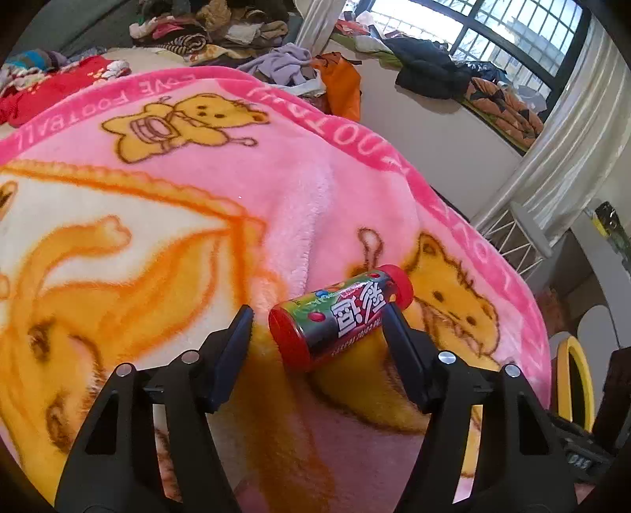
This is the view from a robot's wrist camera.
The distance from the camera to the surface at x=296, y=210 comes out to 16.8 cm.
Measured from the camera, the surface at x=239, y=448 is 7.1 cm away.
Checking the surface at x=419, y=419 against the surface at x=392, y=252, the farther from the camera turns out to be the surface at x=392, y=252.
